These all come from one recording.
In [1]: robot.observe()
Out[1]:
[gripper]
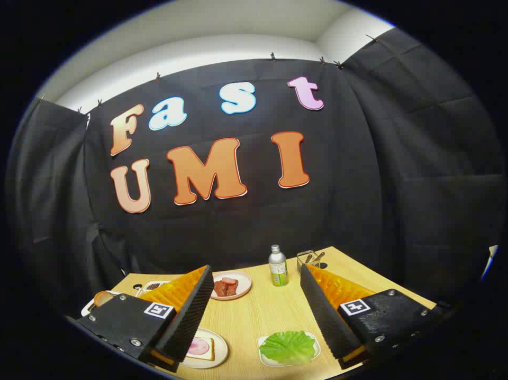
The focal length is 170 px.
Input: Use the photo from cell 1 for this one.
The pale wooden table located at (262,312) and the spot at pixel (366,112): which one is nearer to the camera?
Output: pale wooden table located at (262,312)
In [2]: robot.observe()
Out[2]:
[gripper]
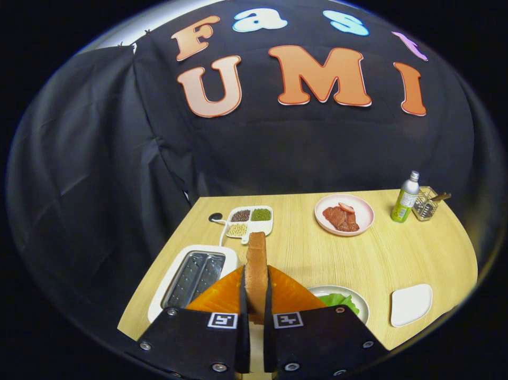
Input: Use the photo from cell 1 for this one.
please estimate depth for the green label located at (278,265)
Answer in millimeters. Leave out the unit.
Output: 512
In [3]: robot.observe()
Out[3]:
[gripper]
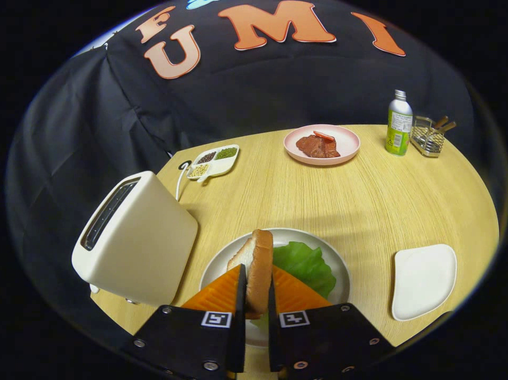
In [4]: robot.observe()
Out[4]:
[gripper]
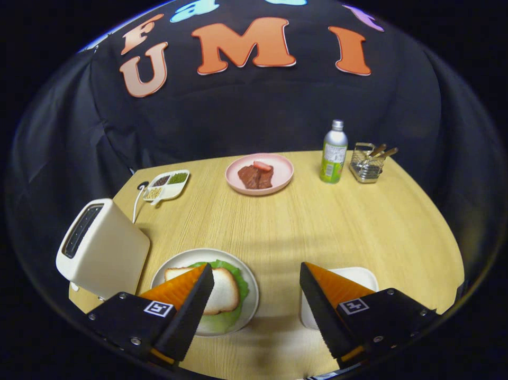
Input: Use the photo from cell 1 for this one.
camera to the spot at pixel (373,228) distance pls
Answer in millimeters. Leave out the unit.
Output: 796
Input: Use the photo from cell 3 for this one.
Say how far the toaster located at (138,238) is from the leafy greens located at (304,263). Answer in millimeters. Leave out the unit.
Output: 210
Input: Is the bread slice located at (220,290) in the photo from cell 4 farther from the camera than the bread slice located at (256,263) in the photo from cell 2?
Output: Yes
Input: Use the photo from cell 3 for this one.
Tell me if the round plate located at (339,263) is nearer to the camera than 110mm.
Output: No
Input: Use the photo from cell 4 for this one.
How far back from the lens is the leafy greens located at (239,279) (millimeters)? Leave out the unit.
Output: 256
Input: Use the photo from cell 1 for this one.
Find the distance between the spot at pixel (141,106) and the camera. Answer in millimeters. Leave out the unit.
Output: 761
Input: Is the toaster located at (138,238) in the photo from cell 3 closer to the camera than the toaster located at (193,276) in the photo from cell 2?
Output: Yes
